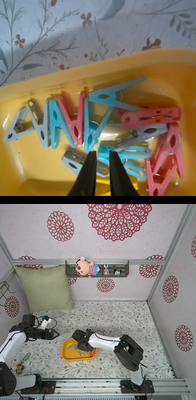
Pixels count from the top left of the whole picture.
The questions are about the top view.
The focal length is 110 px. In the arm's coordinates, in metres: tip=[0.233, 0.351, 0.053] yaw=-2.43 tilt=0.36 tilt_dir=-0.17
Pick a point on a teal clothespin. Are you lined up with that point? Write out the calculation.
Teal clothespin: at (130, 152)
Spot straight below the gripper: (110, 137)
Gap right in the picture ≈ 0.023 m
Gap up in the picture ≈ -0.010 m
Picture right, in the arm's axes = (cos(yaw), sin(yaw)) = (cos(-2.43), sin(-2.43)) = (-0.757, -0.653)
Picture up, in the arm's axes = (-sin(yaw), cos(yaw)) = (0.653, -0.757)
Move = gap right × picture right + gap up × picture up = 0.023 × (-0.757, -0.653) + (-0.010) × (0.653, -0.757) = (-0.024, -0.007) m
New position = tip + move = (0.233, 0.351) + (-0.024, -0.007) = (0.209, 0.344) m
Distance to move = √((-0.024)² + (-0.007)²) = 0.025 m
Lined up (within 0.02 m)? 0.025 ≥ 0.02, so no
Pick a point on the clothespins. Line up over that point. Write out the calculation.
Clothespins: at (92, 129)
Spot straight below the gripper: (110, 137)
Gap right in the picture ≈ -0.017 m
Gap up in the picture ≈ 0.012 m
Picture right, in the arm's axes = (cos(yaw), sin(yaw)) = (cos(-2.43), sin(-2.43)) = (-0.757, -0.653)
Picture up, in the arm's axes = (-sin(yaw), cos(yaw)) = (0.653, -0.757)
Move = gap right × picture right + gap up × picture up = -0.017 × (-0.757, -0.653) + 0.012 × (0.653, -0.757) = (0.021, 0.002) m
New position = tip + move = (0.233, 0.351) + (0.021, 0.002) = (0.254, 0.353) m
Distance to move = √(0.021² + 0.002²) = 0.021 m
Lined up before the move (within 0.02 m)? 0.021 ≥ 0.02, so no
